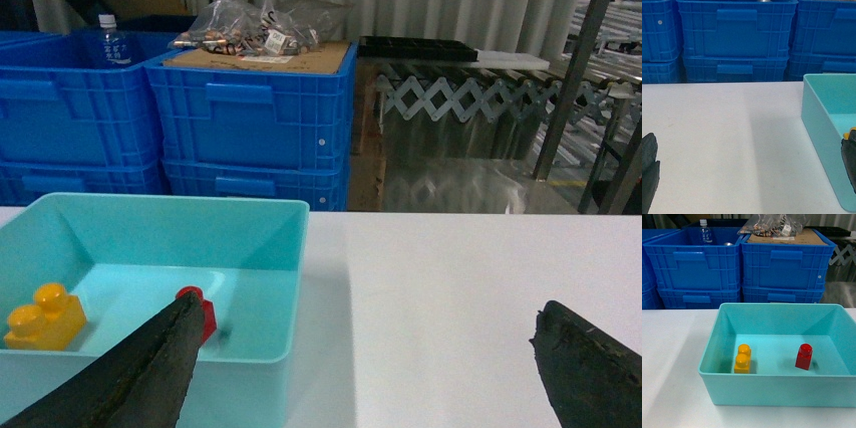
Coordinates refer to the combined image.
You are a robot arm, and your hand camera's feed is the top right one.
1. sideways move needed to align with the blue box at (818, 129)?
Right 14 cm
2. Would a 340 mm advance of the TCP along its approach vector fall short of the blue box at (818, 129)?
No
